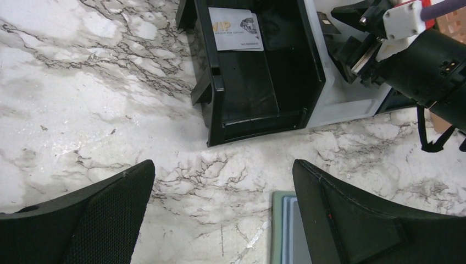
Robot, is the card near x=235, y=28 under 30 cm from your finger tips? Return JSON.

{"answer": true}

